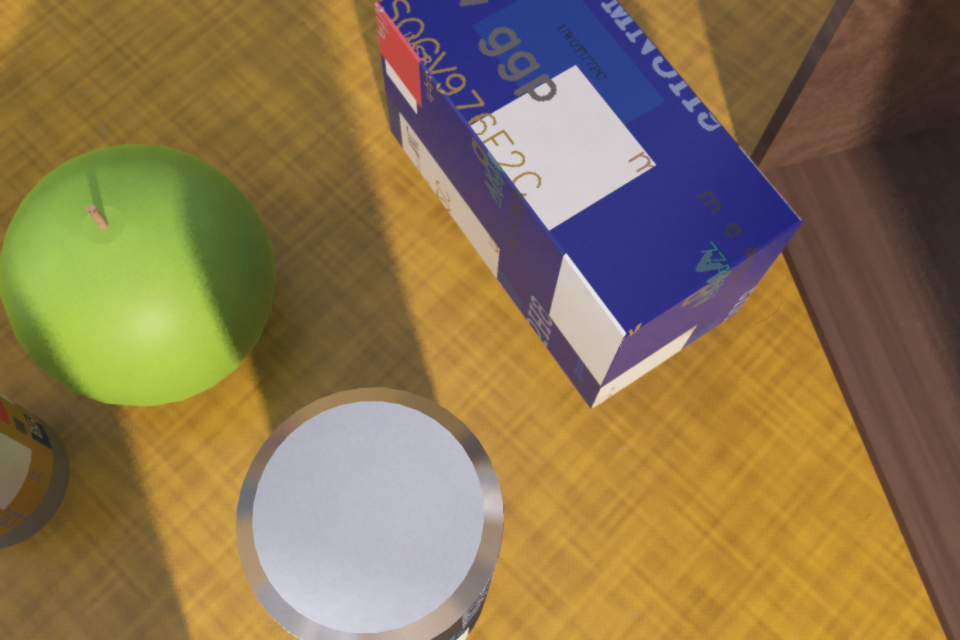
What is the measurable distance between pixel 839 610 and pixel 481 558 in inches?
6.94

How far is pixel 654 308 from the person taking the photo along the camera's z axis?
278 millimetres

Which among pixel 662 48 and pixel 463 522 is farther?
pixel 662 48

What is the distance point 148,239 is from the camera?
0.937ft

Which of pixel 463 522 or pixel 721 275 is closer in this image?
pixel 463 522

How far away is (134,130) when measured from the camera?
0.379 meters

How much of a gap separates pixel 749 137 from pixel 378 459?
0.235 metres

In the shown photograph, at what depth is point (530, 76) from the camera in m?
0.301

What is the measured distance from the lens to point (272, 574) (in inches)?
7.74

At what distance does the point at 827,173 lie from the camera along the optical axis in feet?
1.221

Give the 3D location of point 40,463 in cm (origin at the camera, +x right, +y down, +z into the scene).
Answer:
(-13.3, 4.3, 31.3)

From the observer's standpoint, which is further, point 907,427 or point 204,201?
point 907,427

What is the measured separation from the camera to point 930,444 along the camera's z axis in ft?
1.113

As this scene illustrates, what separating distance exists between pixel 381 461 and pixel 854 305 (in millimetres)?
214

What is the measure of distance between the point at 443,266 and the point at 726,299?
10.0 cm

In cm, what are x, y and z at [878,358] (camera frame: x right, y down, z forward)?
(13.5, 1.3, 34.9)

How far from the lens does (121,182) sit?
0.292m
